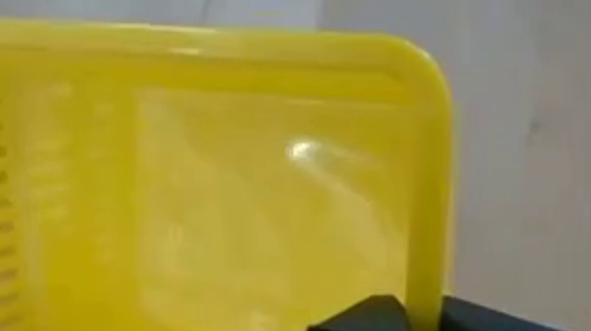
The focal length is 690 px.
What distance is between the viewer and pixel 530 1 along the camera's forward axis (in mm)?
304

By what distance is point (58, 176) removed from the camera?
0.184 metres

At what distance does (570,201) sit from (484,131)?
0.045 metres

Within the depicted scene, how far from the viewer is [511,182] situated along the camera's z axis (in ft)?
0.890

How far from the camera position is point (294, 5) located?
1.007 feet

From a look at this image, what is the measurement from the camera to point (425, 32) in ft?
0.979

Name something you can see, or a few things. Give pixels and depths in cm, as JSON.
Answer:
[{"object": "yellow basket", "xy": [102, 232], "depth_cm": 18.6}]

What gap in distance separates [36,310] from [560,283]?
0.184m

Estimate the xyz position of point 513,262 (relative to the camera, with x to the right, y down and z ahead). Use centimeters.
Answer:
(8.5, 3.8, 25.8)

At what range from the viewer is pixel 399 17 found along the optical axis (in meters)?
0.302

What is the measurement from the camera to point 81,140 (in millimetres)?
181

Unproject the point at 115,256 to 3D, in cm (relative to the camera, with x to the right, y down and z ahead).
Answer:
(-4.8, 2.5, 18.6)

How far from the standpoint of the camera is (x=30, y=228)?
186 mm
